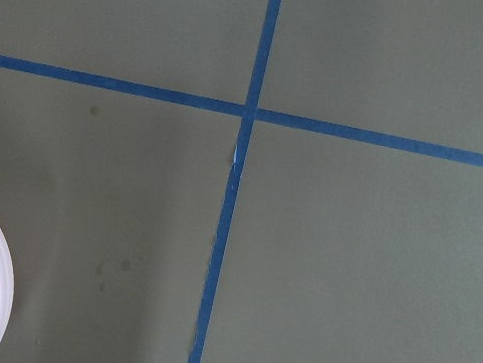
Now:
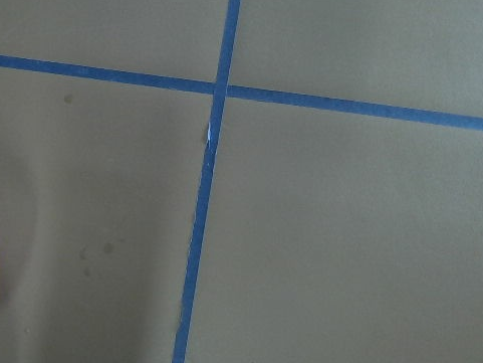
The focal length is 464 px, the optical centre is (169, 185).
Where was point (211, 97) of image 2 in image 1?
[239, 118]
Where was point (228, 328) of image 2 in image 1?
[242, 353]
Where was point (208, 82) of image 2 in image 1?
[237, 104]
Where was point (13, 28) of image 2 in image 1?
[42, 34]
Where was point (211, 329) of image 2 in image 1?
[224, 353]
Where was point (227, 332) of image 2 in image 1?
[240, 357]
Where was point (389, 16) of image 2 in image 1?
[424, 50]
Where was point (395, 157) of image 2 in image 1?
[420, 193]
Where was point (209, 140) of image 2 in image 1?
[235, 162]
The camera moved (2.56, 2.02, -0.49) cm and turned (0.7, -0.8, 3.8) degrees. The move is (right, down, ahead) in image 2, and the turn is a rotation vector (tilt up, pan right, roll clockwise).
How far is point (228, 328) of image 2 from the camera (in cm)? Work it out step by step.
Same point in image 1: (242, 353)
Lens distortion: small
Without the rotation = (242, 353) rotated by (-0.7, 0.8, -3.8) degrees = (260, 354)
Disparity in x = 260 - 228 = 32 px
Pixels from centre = 260 - 169 = 91 px
Depth = (focal length * move right - pixels from centre * move ahead) / disparity = (464 * 2.56 - 91 * (-0.49)) / 32 = (1187.84 - (-44.59)) / 32 = 1232.43 / 32 = 38.5 cm
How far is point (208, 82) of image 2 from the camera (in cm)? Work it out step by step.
Same point in image 1: (237, 104)
Lens distortion: small
Without the rotation = (237, 104) rotated by (-0.7, 0.8, -3.8) degrees = (238, 105)
Disparity in x = 238 - 208 = 30 px
Pixels from centre = 238 - 169 = 69 px
Depth = (focal length * move right - pixels from centre * move ahead) / disparity = (464 * 2.56 - 69 * (-0.49)) / 30 = (1187.84 - (-33.81)) / 30 = 1221.65 / 30 = 40.7 cm
